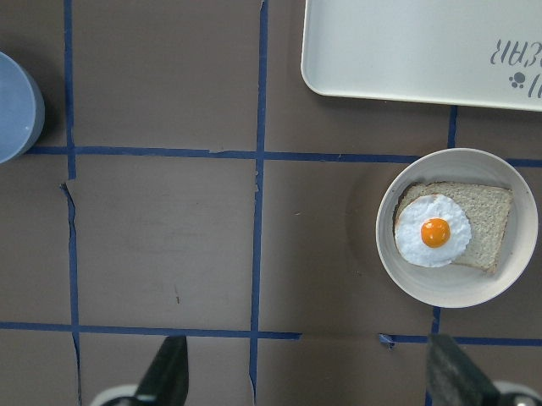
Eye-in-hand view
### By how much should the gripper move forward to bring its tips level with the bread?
12.9 inches.

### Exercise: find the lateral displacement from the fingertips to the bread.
9.9 inches to the right.

